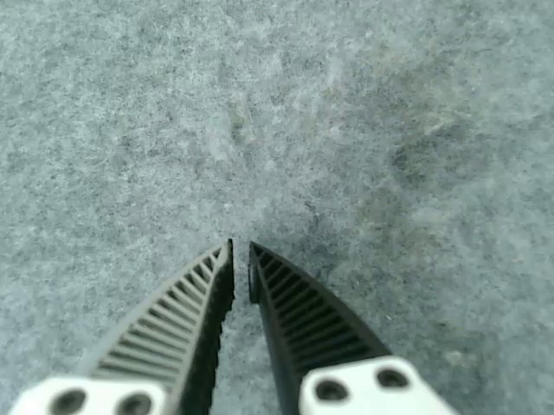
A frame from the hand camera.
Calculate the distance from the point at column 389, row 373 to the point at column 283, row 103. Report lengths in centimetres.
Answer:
11.2 centimetres
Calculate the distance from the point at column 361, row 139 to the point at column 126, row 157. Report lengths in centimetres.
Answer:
9.2 centimetres
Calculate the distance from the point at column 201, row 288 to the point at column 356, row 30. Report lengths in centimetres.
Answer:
12.3 centimetres
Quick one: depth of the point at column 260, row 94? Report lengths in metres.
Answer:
0.157 metres
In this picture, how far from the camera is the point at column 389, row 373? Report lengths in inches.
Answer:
2.9 inches
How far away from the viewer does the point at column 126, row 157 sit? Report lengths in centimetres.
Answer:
15.2 centimetres
